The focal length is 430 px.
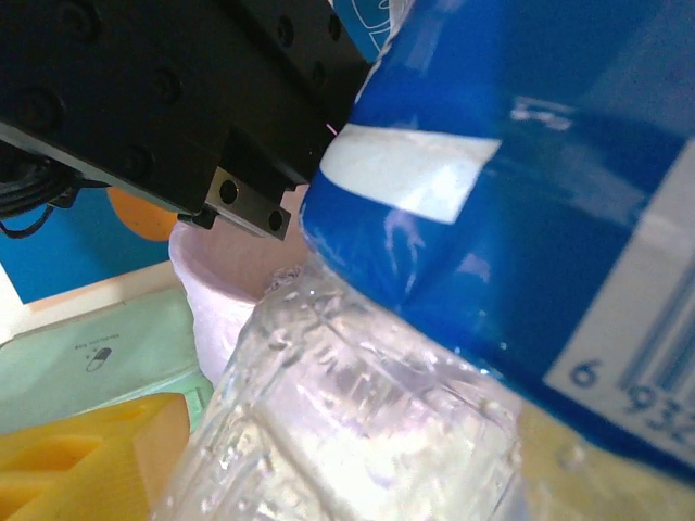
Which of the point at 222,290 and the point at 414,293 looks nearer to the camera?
the point at 414,293

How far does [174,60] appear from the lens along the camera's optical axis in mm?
75

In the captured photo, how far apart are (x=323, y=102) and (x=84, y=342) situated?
564 mm

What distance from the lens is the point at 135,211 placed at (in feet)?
1.95

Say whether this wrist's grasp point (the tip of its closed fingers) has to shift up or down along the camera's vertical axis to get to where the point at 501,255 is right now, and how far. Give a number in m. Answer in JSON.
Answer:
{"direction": "up", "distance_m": 0.034}

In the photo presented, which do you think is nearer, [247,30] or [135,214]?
[247,30]

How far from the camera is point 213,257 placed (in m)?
0.30

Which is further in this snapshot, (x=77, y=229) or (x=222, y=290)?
(x=77, y=229)

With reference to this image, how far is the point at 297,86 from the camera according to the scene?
0.11 m

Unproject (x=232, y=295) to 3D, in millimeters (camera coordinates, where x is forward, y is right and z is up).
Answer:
(198, -52, -16)

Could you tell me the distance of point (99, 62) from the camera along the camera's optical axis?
0.208 ft

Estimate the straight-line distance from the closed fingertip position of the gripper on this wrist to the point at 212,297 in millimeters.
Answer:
129

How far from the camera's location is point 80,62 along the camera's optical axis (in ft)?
0.20

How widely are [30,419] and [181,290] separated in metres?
0.27

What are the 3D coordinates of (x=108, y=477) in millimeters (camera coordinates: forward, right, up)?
(60, -34, -31)

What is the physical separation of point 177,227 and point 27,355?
0.41m

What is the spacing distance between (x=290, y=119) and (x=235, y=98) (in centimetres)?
2.4

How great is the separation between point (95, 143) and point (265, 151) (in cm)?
4.9

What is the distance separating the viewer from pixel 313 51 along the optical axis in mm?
108

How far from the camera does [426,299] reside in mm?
63

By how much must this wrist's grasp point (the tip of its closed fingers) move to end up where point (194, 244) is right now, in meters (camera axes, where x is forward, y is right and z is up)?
(0.177, -0.097, 0.044)

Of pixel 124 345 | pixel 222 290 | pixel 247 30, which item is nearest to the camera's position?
pixel 247 30

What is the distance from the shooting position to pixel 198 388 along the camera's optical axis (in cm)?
49.1

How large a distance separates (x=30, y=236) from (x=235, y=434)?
60.7 centimetres

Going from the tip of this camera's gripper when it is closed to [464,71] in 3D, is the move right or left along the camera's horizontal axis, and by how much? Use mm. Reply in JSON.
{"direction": "right", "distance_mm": 17}

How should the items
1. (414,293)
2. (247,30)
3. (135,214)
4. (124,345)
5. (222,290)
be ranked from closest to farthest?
(414,293)
(247,30)
(222,290)
(124,345)
(135,214)

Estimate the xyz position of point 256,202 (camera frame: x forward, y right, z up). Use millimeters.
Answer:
(118, -24, 16)
